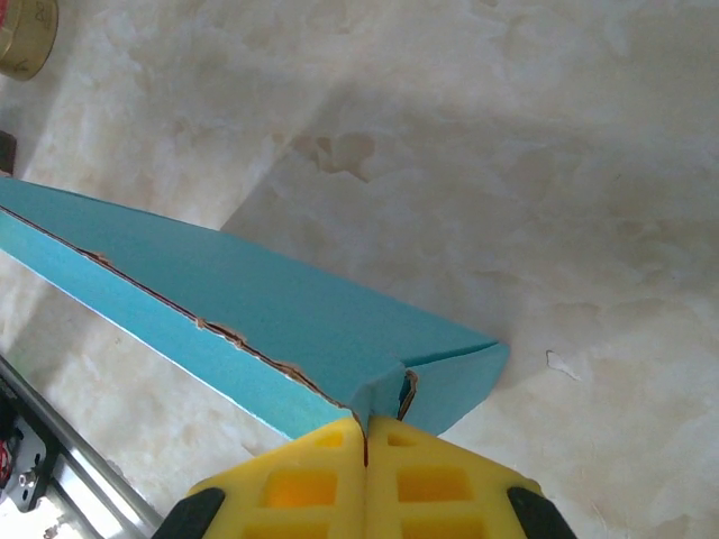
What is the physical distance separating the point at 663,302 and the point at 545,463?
0.087 m

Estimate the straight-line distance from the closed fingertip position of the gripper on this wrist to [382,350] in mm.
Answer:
28

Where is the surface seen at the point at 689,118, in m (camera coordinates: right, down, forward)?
(0.139, -0.066, 0.184)

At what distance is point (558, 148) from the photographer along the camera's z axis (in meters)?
0.206

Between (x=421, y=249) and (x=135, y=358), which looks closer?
(x=421, y=249)

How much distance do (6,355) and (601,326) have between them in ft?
1.643

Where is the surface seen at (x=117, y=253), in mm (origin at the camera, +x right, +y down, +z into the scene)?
(-77, -7, 140)

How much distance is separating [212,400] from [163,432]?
0.055 m

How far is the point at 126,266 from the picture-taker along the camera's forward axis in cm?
12.9

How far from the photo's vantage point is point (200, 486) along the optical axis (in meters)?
0.064

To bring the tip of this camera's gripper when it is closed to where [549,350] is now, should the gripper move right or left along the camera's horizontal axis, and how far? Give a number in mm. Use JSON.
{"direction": "right", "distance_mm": 87}

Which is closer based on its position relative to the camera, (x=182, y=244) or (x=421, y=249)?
(x=182, y=244)

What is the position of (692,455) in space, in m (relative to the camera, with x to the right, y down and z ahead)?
(0.133, 0.073, 0.175)

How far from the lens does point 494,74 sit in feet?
0.731

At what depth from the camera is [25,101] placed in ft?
1.435

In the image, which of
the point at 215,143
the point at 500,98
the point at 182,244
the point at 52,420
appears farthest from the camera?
the point at 52,420

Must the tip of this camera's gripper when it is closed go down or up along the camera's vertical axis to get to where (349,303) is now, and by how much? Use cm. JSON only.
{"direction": "up", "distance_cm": 2.4}

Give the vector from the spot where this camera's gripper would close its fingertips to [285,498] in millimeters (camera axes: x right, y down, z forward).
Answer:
(-13, 2, -21)

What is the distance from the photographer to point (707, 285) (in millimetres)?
177

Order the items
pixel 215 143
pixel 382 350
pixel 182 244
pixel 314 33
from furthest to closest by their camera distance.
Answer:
1. pixel 215 143
2. pixel 314 33
3. pixel 182 244
4. pixel 382 350

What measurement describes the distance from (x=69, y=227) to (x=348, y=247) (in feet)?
0.458

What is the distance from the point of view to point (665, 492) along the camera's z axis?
178 millimetres

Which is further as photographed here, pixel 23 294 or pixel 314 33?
pixel 23 294

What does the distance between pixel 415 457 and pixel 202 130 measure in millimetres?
304

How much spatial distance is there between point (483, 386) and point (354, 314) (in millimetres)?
72

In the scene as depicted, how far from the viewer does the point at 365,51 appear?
259 millimetres

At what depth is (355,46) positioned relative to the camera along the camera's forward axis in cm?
26.2
